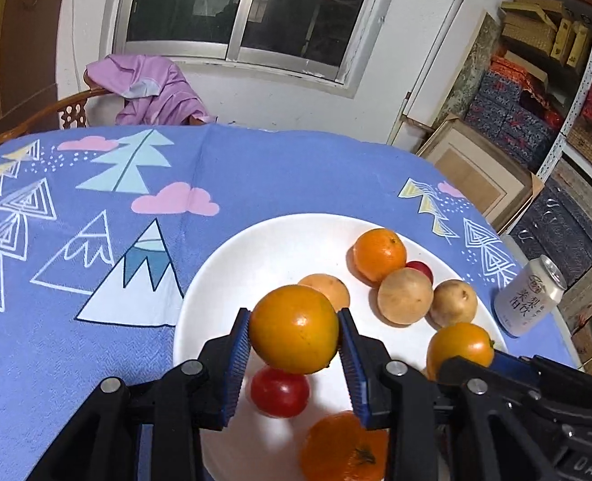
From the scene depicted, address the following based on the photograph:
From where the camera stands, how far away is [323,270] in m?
0.226

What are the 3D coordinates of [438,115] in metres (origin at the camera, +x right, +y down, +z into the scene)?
(0.788, -0.697, 1.267)

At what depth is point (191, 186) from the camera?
0.265m

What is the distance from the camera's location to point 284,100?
1.128 meters

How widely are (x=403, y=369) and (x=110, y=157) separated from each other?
1.144ft

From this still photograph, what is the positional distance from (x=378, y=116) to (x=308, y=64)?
44.2 cm

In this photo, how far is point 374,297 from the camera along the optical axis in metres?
0.223

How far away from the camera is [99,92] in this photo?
0.645 metres

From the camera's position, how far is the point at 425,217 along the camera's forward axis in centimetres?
35.7

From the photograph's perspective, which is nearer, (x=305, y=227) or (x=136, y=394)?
(x=136, y=394)

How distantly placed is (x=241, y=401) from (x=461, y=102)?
5.538 feet

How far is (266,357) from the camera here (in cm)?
10.0

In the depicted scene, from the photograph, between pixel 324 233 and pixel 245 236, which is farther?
pixel 324 233

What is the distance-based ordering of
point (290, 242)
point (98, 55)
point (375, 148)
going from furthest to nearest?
point (98, 55), point (375, 148), point (290, 242)

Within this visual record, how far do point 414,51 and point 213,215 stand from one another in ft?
4.436

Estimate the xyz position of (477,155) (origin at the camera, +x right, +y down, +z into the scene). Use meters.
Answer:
(0.854, -0.405, 1.053)

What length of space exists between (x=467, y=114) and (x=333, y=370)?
5.336 feet

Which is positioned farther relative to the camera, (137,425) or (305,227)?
(305,227)

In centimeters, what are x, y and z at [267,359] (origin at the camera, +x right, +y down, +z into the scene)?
(-1.1, 4.7, 10.0)

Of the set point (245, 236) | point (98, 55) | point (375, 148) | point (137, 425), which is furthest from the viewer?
point (98, 55)

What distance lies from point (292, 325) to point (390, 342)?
0.432 feet

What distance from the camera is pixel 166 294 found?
0.179 metres

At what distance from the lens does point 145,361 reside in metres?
0.140
